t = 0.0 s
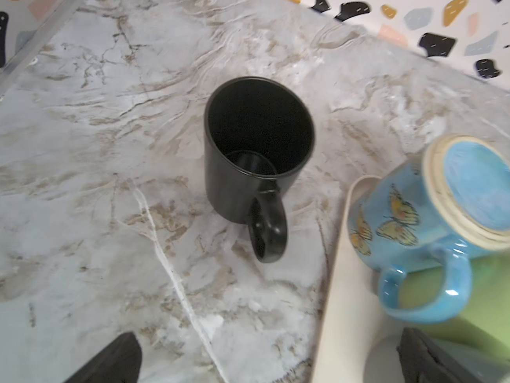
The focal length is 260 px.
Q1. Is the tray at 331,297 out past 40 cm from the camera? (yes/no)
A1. no

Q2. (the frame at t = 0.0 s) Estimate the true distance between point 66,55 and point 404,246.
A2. 37.3 cm

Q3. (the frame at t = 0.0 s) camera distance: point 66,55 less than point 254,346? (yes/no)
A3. no

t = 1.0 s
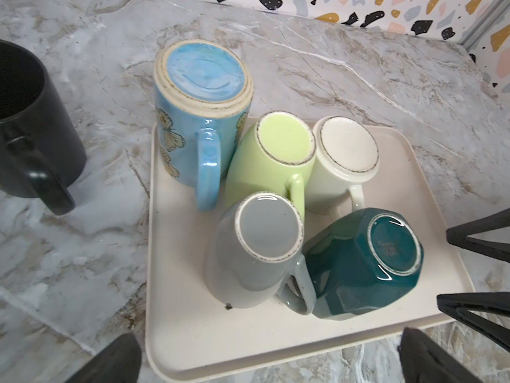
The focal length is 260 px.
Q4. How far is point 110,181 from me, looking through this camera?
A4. 28.5 cm

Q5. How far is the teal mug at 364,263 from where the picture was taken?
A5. 18.8 cm

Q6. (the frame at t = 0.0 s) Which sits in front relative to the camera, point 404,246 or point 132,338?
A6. point 132,338

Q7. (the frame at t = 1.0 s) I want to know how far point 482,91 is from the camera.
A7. 57.2 cm

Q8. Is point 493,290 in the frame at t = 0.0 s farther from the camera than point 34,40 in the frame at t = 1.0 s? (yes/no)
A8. no

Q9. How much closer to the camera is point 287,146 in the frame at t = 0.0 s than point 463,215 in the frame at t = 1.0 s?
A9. 15.8 cm

